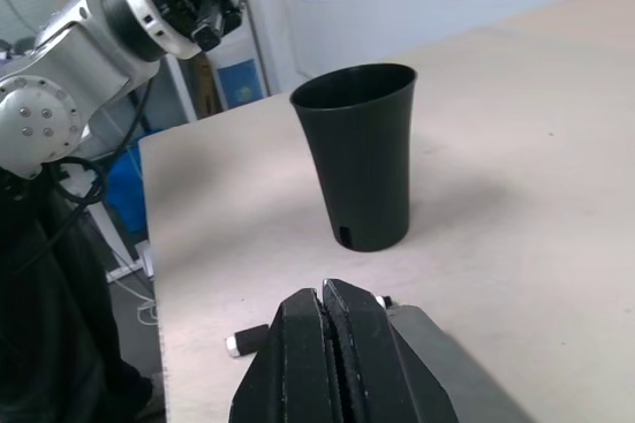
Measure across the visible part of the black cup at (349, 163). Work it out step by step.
Physical size ≈ 13.1 cm
Opposite edges: (345, 246), (354, 67)
Size in the image = √((354 - 345)² + (246 - 67)²) = 179 px
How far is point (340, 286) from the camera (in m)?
0.089
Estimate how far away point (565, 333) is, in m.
0.241
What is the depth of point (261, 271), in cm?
35.8
